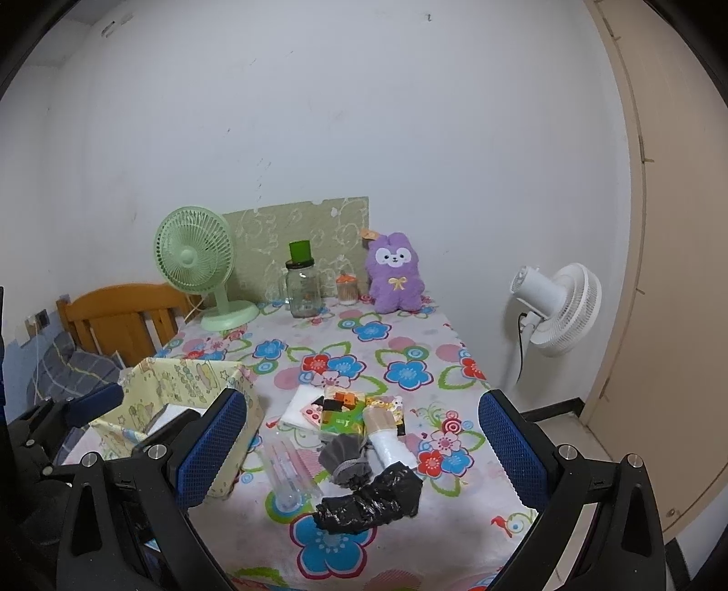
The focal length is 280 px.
Input: Tell me the width of the purple plush toy at (398, 288) in the real world.
Output: ~12 centimeters.
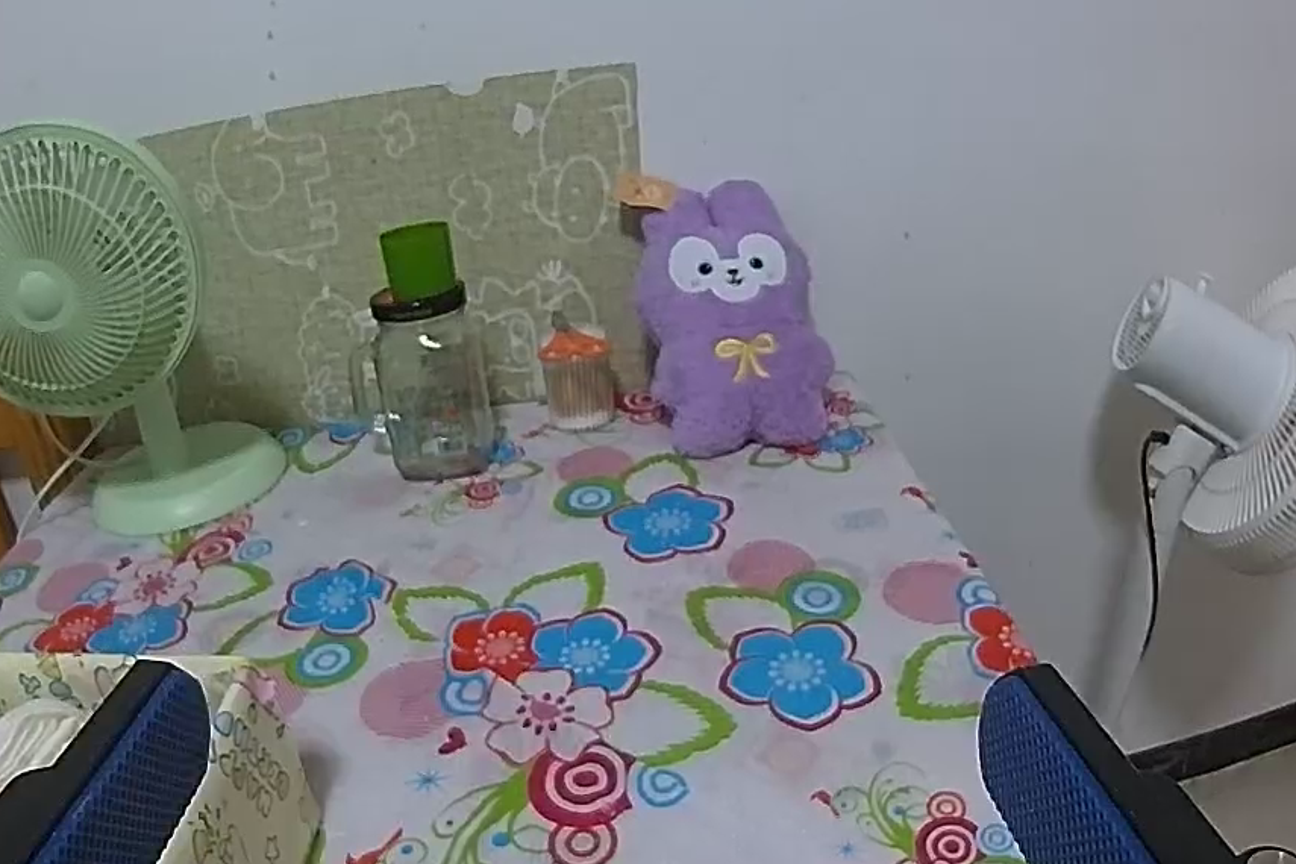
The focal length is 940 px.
Input: Tell me the width of the purple plush at (720, 287) in the real world.
Output: ~12 centimeters.
